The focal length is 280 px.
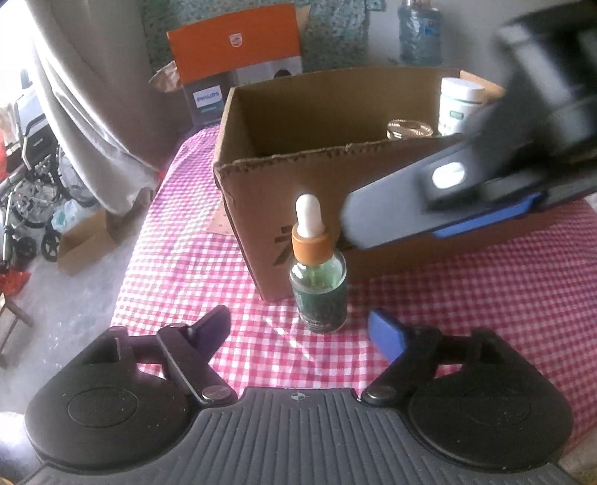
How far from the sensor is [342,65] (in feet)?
4.370

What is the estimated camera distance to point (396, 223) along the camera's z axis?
0.076 meters

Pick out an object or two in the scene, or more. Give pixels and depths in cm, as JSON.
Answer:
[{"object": "checked tablecloth", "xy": [466, 306], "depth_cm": 16.5}, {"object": "cardboard box", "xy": [258, 187], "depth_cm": 12.5}]

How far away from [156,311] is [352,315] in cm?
15.1

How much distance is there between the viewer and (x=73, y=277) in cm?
89.6

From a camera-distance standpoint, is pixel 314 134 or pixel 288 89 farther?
pixel 314 134

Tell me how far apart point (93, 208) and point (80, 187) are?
149 millimetres

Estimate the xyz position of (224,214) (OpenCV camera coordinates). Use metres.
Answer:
(-0.075, -0.031, 0.271)

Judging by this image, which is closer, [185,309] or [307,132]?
[185,309]

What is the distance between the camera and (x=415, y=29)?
3.389 feet

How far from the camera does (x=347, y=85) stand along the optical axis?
0.910ft

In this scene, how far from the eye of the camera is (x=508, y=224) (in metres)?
0.181

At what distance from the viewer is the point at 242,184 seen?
0.122 m

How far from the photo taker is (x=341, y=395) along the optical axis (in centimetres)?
6.3

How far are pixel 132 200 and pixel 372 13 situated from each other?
1.582 m

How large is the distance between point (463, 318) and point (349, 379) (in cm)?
8.7

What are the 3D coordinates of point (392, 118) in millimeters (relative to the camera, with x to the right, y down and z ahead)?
(116, -159, 310)

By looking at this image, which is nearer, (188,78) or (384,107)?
(384,107)
